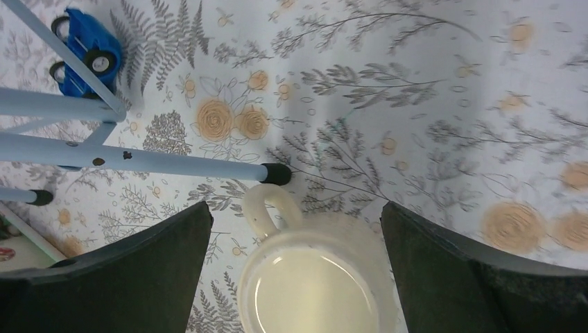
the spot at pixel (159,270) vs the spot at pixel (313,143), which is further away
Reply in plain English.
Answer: The spot at pixel (313,143), I'd say.
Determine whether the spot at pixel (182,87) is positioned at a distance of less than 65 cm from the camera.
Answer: Yes
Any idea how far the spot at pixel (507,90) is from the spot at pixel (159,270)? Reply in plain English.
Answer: 24.3 cm or so.
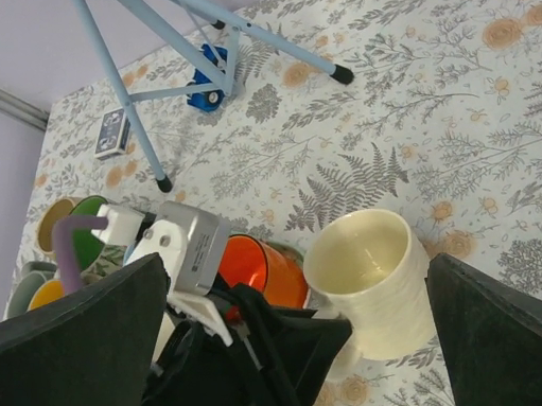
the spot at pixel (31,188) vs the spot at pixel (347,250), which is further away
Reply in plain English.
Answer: The spot at pixel (31,188), I'd say.
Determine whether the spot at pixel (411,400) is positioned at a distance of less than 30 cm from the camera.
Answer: No
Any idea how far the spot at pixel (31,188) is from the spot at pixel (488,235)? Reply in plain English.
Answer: 90.4 cm or so.
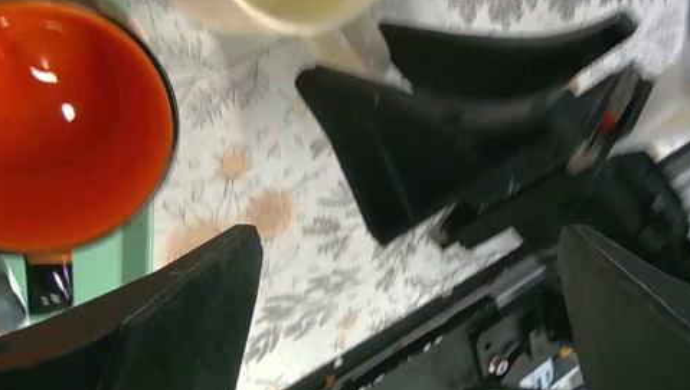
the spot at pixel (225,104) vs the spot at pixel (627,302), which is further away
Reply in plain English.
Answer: The spot at pixel (225,104), I'd say.
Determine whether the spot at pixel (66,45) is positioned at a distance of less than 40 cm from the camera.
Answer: Yes
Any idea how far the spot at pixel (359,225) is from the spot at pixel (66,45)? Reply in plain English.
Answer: 19.3 cm or so.
